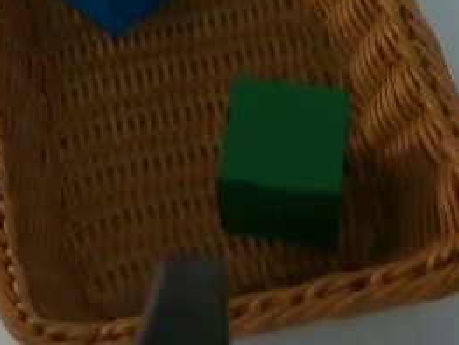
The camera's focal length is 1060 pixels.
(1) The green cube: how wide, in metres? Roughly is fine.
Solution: That'd be about 0.05 m.
